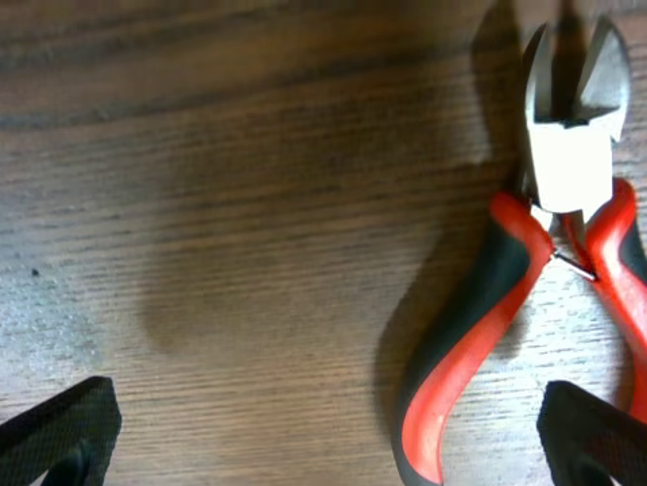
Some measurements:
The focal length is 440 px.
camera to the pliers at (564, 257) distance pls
84 mm
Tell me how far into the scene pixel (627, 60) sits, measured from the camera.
65 mm
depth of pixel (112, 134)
79 mm
